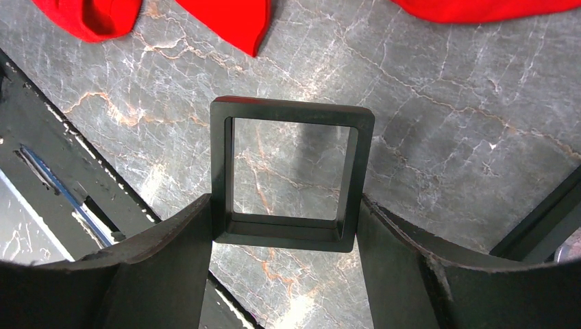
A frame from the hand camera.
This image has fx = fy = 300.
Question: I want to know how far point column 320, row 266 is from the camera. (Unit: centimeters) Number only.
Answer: 19.4

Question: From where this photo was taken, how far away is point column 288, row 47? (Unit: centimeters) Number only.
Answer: 18.0

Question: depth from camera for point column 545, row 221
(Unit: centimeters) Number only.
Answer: 12.9

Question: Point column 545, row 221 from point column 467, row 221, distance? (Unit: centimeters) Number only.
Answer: 3.2

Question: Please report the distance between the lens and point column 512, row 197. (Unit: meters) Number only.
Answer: 0.146

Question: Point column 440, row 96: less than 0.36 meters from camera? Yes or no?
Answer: Yes

